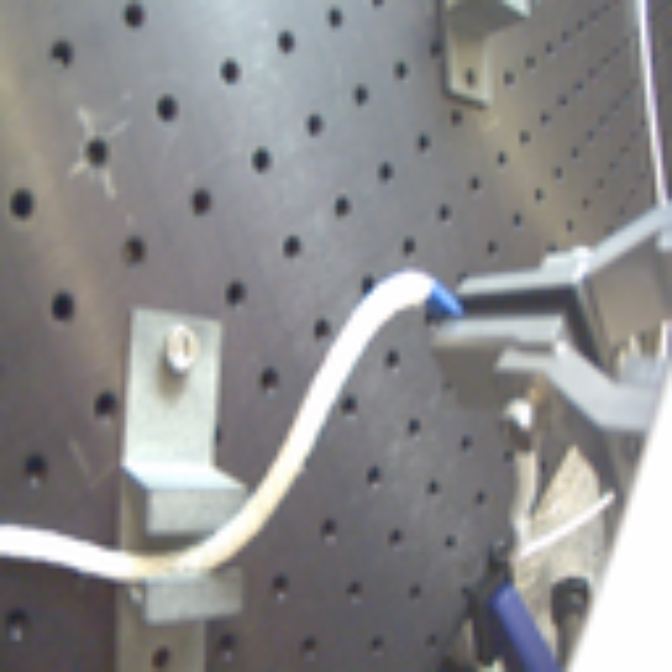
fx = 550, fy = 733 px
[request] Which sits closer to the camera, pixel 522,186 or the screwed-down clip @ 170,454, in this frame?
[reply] the screwed-down clip @ 170,454
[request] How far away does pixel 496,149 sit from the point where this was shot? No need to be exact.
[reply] 26 cm
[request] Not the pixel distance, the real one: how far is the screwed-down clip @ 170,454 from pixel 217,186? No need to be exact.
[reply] 6 cm
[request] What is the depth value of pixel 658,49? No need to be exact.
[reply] 42 cm
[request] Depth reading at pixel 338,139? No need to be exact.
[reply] 20 cm
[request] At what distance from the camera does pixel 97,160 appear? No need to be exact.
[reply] 16 cm
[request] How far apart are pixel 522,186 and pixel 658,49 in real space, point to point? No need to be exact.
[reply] 28 cm
